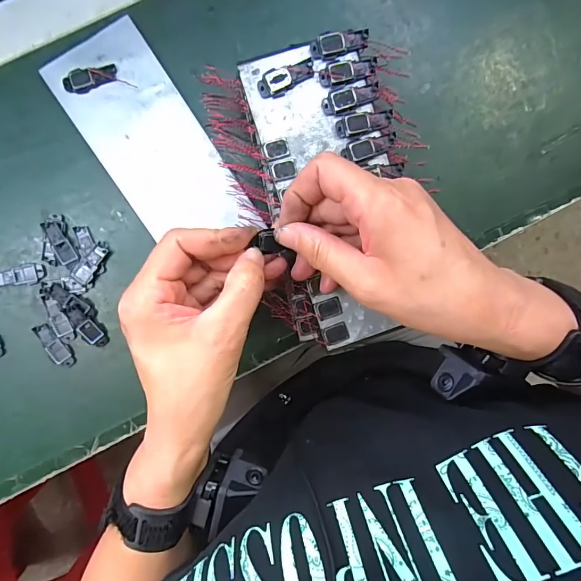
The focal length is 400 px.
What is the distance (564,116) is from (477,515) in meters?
0.33

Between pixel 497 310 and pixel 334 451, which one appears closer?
pixel 497 310

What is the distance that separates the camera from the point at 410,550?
7.35 inches

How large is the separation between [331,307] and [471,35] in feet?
0.87

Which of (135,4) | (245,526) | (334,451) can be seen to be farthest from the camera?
(135,4)

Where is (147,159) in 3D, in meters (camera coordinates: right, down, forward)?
(-0.112, -0.102, 0.311)

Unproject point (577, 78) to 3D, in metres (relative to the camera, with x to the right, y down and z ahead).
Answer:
(0.245, -0.181, 0.340)

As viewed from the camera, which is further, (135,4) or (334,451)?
(135,4)

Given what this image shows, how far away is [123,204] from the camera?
0.32m

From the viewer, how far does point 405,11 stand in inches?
13.12

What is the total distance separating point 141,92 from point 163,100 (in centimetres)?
1.7

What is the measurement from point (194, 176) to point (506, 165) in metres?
0.27

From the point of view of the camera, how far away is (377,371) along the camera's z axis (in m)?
0.37

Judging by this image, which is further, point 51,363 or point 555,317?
point 51,363

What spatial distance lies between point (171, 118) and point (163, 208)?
0.228 ft

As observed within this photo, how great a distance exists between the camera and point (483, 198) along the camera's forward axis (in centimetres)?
34.3

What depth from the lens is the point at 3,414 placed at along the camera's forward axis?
12.52 inches

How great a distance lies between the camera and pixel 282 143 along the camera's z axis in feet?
0.87

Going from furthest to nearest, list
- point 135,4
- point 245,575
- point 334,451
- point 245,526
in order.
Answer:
point 135,4 > point 334,451 > point 245,526 > point 245,575

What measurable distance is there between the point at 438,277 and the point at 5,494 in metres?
0.37

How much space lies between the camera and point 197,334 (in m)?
0.21

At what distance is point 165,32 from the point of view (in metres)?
0.31

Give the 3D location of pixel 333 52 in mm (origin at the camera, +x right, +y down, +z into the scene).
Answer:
(29, -159, 265)
